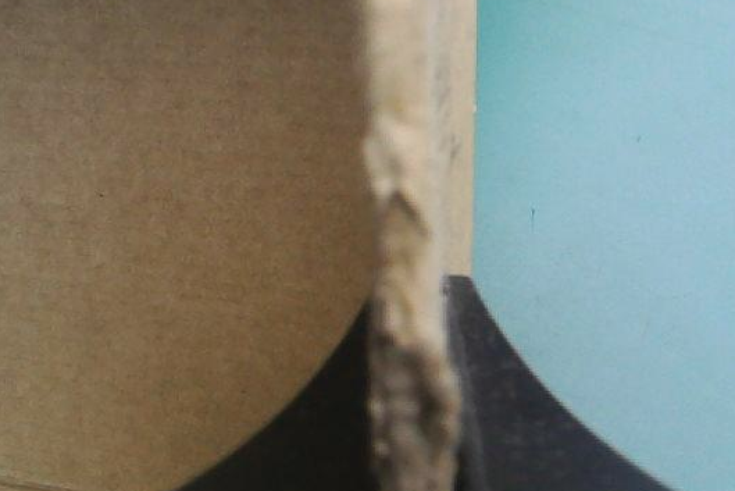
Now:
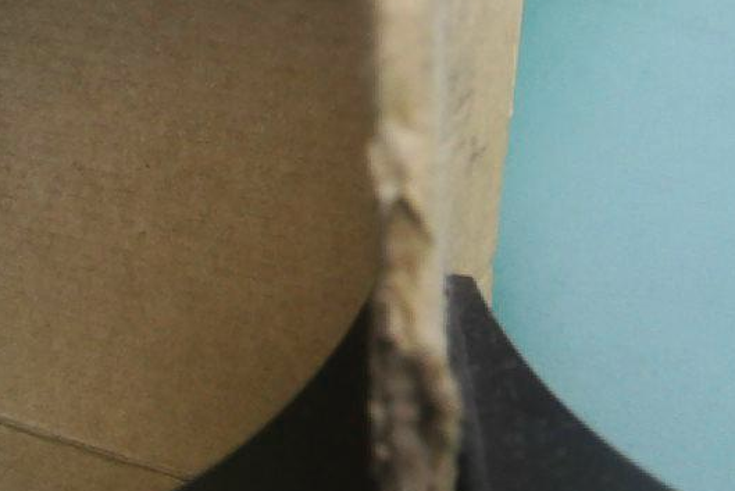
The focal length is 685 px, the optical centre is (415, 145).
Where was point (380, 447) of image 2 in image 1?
on the gripper
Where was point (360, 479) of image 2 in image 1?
on the gripper
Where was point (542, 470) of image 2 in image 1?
on the gripper
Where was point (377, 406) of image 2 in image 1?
on the gripper
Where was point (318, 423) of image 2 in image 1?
on the gripper
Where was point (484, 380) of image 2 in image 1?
on the gripper
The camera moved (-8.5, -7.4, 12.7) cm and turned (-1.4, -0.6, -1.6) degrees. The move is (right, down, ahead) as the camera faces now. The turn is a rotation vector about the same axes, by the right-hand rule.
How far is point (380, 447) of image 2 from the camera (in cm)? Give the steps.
Match in image 1: it moves with the camera, so can't triangulate
Depth ≈ 7.1 cm
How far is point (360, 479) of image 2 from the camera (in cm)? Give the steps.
Match in image 1: it moves with the camera, so can't triangulate
Depth ≈ 6.3 cm
